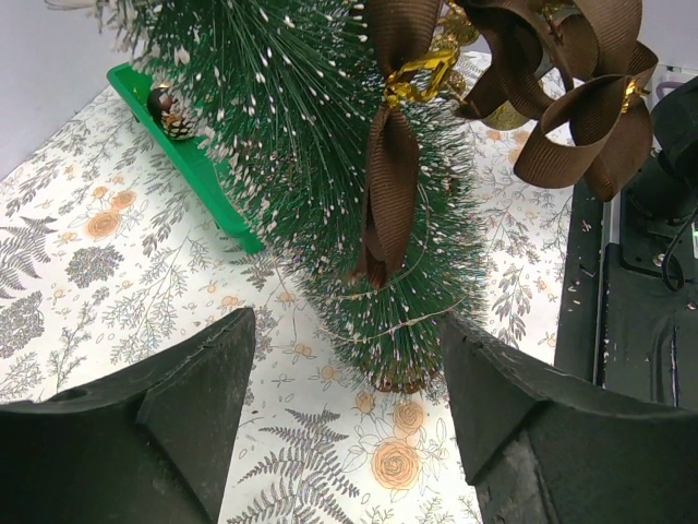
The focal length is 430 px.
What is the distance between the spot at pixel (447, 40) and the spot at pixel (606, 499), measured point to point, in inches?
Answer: 5.9 inches.
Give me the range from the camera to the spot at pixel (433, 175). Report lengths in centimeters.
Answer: 14.6 centimeters.
